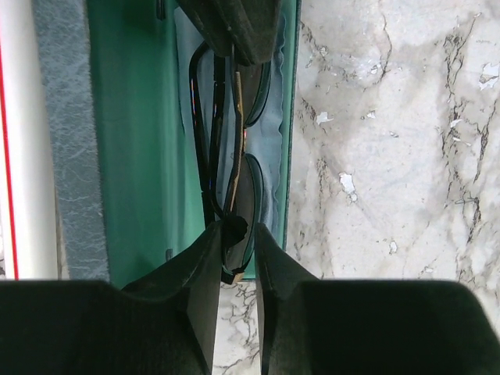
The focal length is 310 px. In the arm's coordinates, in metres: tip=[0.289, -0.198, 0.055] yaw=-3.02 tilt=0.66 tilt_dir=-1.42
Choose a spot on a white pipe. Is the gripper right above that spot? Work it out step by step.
White pipe: pixel (26, 191)
Spot straight below the gripper: (241, 216)
Error right in the picture ≈ -0.112 m
Error up in the picture ≈ 0.017 m
Picture right, in the arm's axes = (cos(yaw), sin(yaw)) = (cos(-3.02), sin(-3.02)) = (-0.993, -0.121)
Picture up, in the arm's axes = (-sin(yaw), cos(yaw)) = (0.121, -0.993)
Move = error right · picture right + error up · picture up = -0.112 · (-0.993, -0.121) + 0.017 · (0.121, -0.993) = (0.113, -0.003) m
New position = tip + move = (0.289, -0.198) + (0.113, -0.003) = (0.402, -0.201) m
Distance to move = √(0.113² + (-0.003)²) = 0.113 m
Lined up (within 0.02 m)? 0.113 ≥ 0.02, so no
